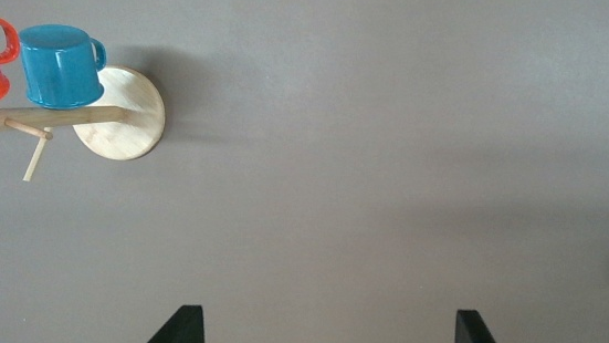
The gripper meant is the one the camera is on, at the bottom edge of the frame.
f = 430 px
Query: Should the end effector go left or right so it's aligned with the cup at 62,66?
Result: Left
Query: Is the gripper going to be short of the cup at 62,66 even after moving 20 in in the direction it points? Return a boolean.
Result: False
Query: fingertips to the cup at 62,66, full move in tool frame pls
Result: 11.8 in left, 5.8 in up and 11.6 in forward
